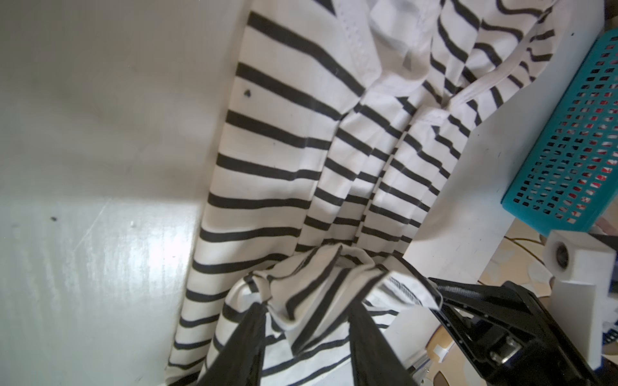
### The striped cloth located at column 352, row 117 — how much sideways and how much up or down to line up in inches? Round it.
right by 1 and up by 3

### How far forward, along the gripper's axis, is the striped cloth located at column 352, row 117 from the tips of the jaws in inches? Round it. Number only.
3

